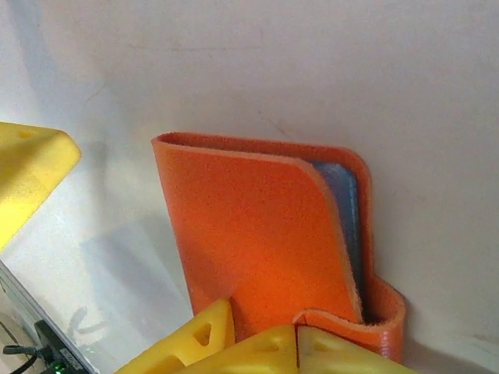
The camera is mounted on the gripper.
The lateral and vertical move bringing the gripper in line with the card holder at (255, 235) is 1.1 centimeters left and 2.2 centimeters up.
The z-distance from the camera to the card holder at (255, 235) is 9.7 centimeters.
